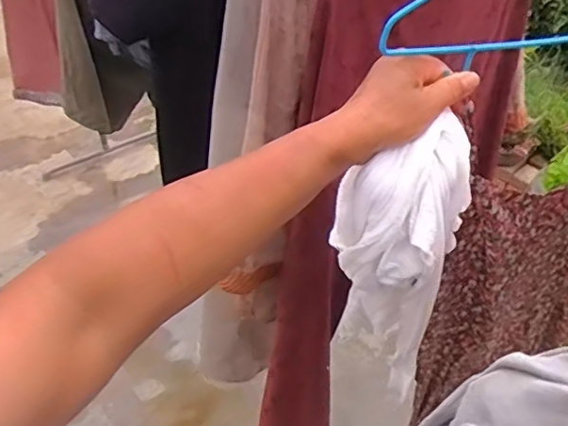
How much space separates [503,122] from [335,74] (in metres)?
0.39

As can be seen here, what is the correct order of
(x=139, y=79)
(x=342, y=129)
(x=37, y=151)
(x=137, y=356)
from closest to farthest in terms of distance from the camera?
(x=342, y=129) → (x=139, y=79) → (x=137, y=356) → (x=37, y=151)

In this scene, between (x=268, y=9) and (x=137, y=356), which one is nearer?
(x=268, y=9)

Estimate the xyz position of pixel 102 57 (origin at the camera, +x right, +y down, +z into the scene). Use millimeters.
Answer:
(-397, -341, 1313)

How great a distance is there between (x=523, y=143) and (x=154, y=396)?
1.51 meters

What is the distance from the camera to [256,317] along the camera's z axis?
83.0cm

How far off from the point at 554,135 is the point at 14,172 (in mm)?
2144

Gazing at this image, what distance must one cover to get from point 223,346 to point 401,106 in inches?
23.31

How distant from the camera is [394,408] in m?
1.59

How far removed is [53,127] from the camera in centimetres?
266.2

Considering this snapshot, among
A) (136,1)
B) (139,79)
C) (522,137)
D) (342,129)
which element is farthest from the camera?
(522,137)

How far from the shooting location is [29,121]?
2693mm

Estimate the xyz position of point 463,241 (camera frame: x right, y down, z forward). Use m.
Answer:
(0.192, 0.031, 0.616)

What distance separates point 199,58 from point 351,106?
968 millimetres

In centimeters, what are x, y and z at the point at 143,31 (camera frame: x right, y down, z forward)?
(-22.7, -29.4, 96.8)

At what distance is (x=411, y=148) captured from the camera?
0.44 meters

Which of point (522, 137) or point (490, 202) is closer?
point (490, 202)

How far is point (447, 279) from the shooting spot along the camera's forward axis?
663 millimetres

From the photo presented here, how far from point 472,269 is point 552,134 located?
1.76m

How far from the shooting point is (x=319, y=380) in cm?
82.0

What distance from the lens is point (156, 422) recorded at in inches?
63.94

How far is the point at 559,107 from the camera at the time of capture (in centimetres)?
223.5

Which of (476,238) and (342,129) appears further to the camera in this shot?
(476,238)
